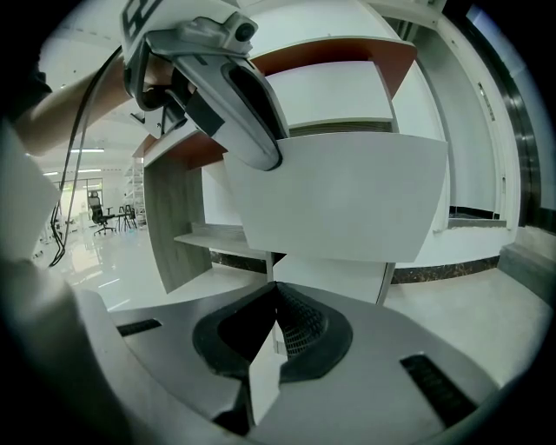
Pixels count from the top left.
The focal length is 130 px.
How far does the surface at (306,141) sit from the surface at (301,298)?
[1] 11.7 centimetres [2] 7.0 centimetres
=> 1
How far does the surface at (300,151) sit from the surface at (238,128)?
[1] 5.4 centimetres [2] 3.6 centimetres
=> 1
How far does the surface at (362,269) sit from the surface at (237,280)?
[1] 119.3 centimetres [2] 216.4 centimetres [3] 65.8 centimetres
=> 3
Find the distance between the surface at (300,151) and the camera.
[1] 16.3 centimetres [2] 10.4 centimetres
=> 2
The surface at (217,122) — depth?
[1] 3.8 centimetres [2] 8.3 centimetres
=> 2
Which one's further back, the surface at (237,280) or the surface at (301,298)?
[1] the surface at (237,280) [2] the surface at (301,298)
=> 1
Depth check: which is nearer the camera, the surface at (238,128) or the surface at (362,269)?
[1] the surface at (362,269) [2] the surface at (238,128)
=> 2
